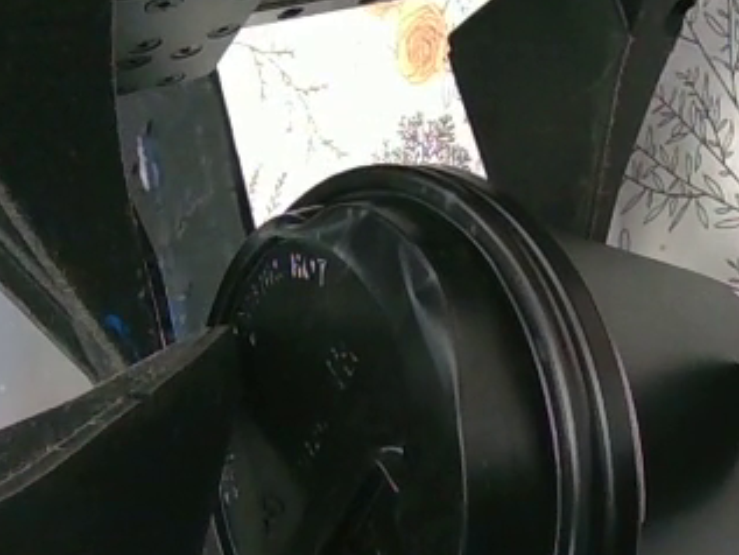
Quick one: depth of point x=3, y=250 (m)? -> 0.172 meters
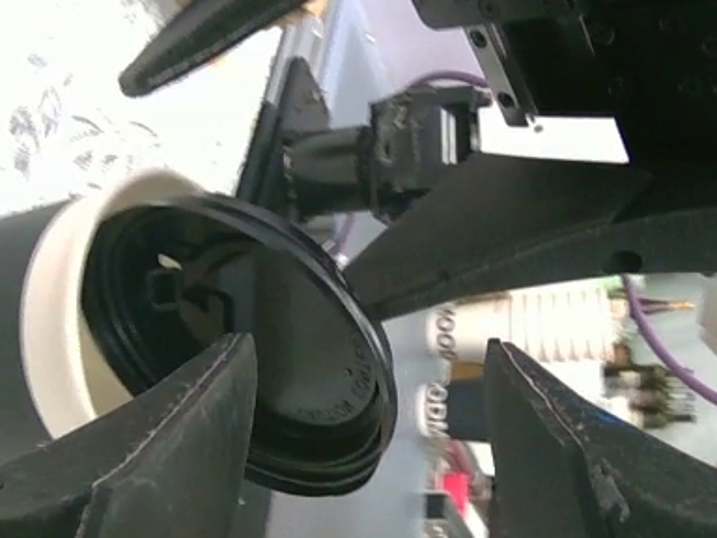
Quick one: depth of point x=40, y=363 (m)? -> 0.166 meters
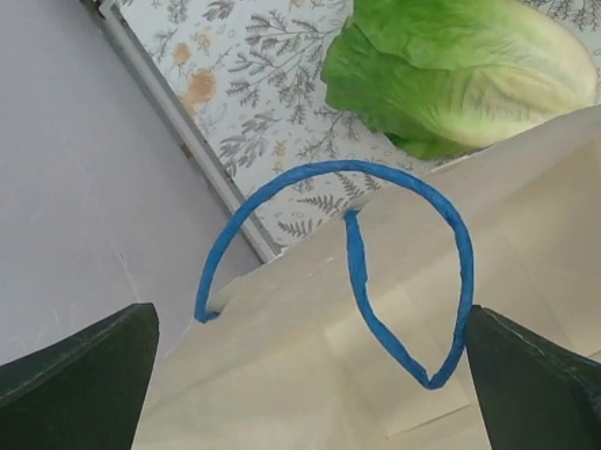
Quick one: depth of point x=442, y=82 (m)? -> 0.338 meters
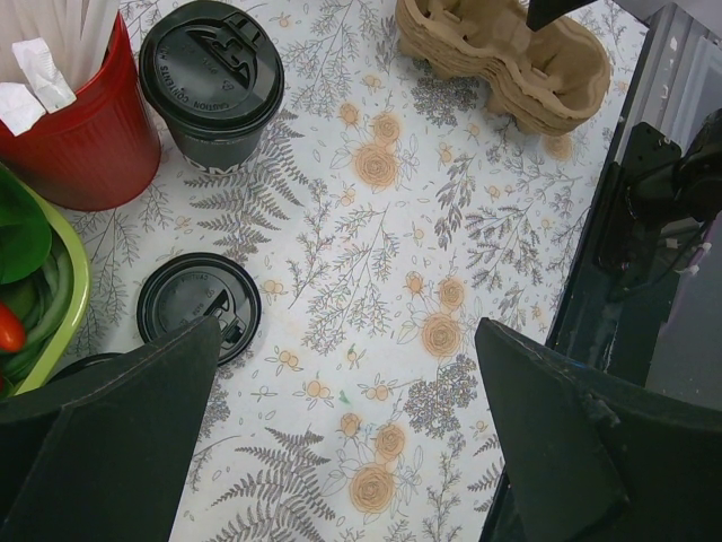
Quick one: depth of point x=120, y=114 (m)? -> 0.256 meters
